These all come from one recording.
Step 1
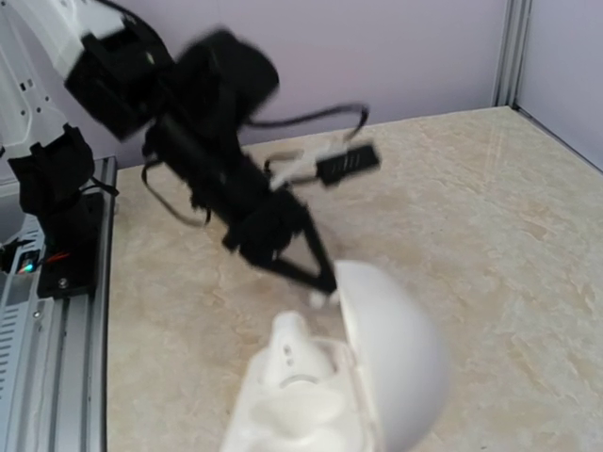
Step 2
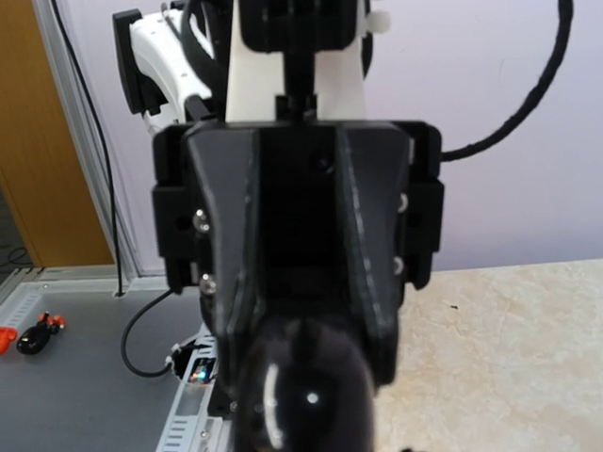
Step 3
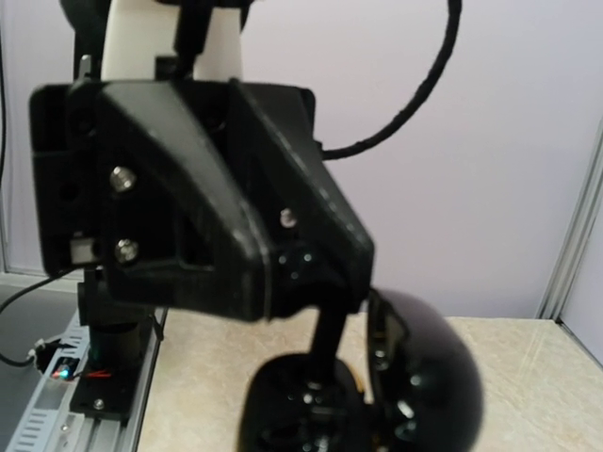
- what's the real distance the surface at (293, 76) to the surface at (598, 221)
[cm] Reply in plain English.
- The real-world distance between the surface at (293, 76) and the surface at (598, 221) is approximately 61.2 centimeters.
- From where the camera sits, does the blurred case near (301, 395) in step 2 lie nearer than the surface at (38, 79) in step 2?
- Yes.
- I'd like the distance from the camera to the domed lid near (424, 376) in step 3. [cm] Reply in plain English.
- Relative to the camera, the domed lid near (424, 376) in step 3 sits at a depth of 7.2 centimeters.
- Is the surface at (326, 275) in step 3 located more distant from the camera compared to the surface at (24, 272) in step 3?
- No.
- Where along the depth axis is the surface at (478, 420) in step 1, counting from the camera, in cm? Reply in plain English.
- The distance between the lens and the surface at (478, 420) in step 1 is 37.1 centimeters.
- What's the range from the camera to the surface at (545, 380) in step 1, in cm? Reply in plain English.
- The distance between the lens and the surface at (545, 380) in step 1 is 39.5 centimeters.
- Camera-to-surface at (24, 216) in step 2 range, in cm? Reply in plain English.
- The camera's distance to the surface at (24, 216) in step 2 comes out to 149.6 centimeters.
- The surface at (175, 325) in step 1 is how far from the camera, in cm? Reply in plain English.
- The camera sees the surface at (175, 325) in step 1 at a depth of 47.4 centimeters.
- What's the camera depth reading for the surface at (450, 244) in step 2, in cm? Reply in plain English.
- From the lens, the surface at (450, 244) in step 2 is about 75.6 centimeters away.
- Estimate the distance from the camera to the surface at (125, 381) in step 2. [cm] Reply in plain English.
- The picture puts the surface at (125, 381) in step 2 at a depth of 60.0 centimeters.
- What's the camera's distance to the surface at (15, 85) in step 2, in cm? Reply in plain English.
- The depth of the surface at (15, 85) in step 2 is 126.5 centimeters.
